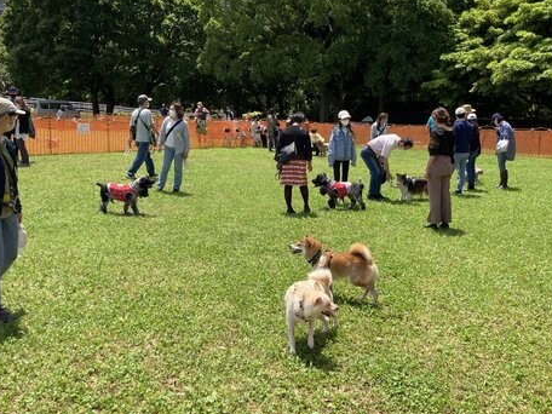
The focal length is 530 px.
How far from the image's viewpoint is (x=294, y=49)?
29.1m

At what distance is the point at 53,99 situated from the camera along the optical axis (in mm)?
48426

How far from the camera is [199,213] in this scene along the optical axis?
8.65 m

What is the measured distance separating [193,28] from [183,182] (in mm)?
28992

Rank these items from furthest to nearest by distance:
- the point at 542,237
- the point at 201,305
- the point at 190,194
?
1. the point at 190,194
2. the point at 542,237
3. the point at 201,305

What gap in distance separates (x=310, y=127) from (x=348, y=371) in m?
19.0

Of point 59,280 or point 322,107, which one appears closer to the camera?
point 59,280

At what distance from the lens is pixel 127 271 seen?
18.7ft

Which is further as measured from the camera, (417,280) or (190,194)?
(190,194)

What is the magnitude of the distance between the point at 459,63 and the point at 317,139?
12.8 meters

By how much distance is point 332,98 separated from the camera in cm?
3347

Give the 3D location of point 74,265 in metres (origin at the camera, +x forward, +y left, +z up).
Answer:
(5.83, 2.18, -0.63)

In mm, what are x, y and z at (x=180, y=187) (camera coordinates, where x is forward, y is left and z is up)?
(11375, 2021, 429)

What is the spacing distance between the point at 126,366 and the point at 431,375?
2.11 meters

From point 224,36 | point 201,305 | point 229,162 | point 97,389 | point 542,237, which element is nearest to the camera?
point 97,389

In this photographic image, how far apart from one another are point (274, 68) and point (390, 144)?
20805mm

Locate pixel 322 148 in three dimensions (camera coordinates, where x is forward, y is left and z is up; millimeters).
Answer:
(17662, -1561, 1963)

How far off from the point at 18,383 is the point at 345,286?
9.96ft

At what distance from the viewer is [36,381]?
354 cm

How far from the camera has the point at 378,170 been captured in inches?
395

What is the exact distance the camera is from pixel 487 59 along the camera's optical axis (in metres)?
25.3

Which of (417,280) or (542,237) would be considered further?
(542,237)

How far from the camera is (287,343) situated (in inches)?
162
